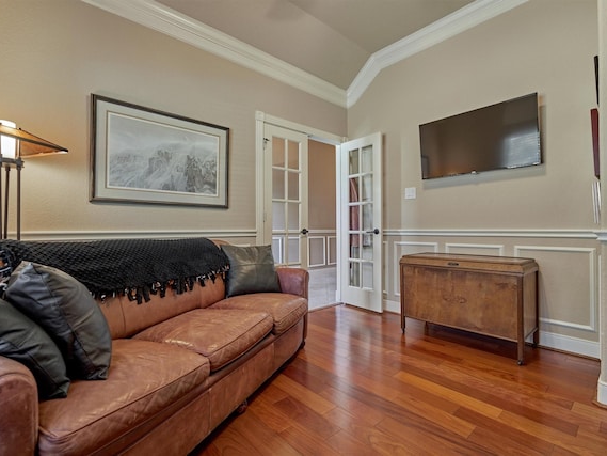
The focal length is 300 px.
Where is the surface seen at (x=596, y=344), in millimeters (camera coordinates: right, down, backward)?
(2126, 843, -2143)

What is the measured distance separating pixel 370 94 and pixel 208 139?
209 centimetres

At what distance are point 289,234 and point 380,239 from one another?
3.38ft

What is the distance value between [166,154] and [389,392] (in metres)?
2.40

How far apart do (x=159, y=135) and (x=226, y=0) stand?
131cm

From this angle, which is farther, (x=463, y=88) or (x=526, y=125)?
(x=463, y=88)

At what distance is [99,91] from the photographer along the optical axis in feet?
7.13

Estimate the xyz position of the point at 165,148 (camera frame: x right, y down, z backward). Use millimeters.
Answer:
(-1146, -657, -2497)

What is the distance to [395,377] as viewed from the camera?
1.92 meters

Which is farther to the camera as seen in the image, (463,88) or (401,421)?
(463,88)

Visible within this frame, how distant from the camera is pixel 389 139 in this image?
135 inches

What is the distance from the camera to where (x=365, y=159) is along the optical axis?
3.62 m

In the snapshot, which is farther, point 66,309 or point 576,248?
point 576,248

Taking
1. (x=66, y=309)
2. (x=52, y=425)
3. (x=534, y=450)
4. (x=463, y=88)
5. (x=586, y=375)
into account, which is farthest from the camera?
(x=463, y=88)

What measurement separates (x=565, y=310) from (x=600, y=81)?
1.63 m

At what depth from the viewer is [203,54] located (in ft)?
8.96

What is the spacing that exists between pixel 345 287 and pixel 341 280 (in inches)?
4.1

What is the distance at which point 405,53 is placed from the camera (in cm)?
325

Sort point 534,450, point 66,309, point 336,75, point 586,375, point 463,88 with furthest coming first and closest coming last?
1. point 336,75
2. point 463,88
3. point 586,375
4. point 534,450
5. point 66,309

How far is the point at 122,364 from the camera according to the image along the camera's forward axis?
1.17 m

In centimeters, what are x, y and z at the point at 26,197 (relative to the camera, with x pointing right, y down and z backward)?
(-177, -20, -193)

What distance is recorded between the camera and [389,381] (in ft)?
6.13

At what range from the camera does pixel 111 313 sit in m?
1.58
